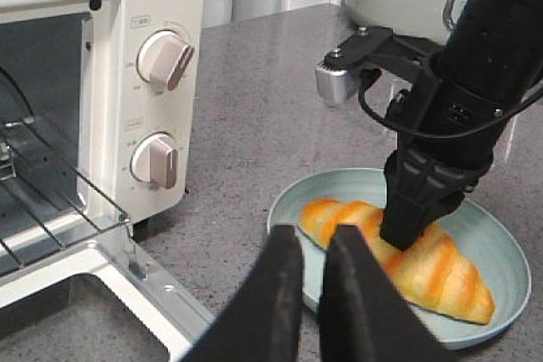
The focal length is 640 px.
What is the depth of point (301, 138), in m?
0.661
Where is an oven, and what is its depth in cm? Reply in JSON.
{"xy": [80, 345], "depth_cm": 38.0}
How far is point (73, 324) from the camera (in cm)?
39.0
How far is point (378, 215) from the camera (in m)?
0.490
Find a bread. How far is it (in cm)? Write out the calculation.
Pixel: (434, 276)
Edges: (319, 199), (494, 307)
Apparent size = sqrt((494 - 319)^2 + (307 - 199)^2) = 206 px
True size ≈ 15.5 cm
Depth = focal length * true size / apparent size = 640 * 15.5 / 206 = 48.2 cm
